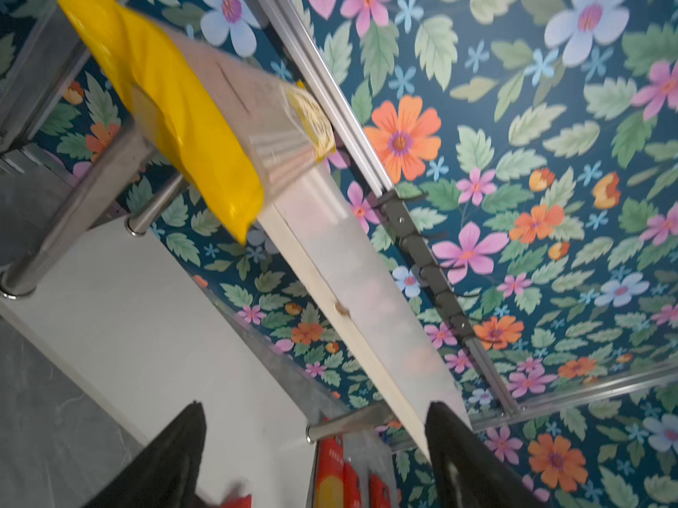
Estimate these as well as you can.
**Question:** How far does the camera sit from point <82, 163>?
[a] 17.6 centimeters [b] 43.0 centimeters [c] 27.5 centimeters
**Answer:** [b]

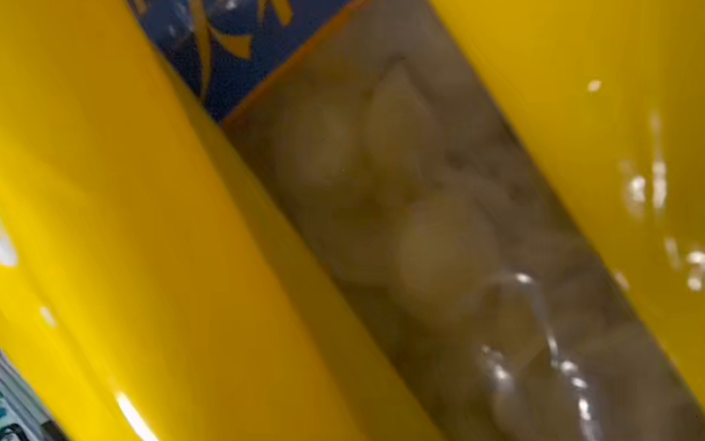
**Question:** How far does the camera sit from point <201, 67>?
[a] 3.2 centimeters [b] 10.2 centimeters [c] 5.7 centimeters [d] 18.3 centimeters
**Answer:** [b]

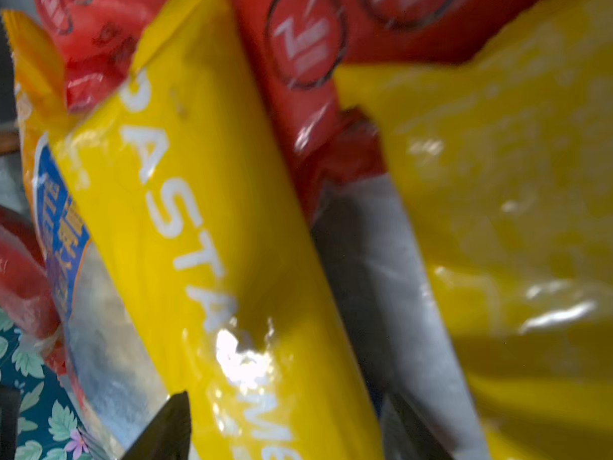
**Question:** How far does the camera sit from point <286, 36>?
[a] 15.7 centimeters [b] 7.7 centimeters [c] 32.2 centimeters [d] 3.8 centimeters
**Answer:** [b]

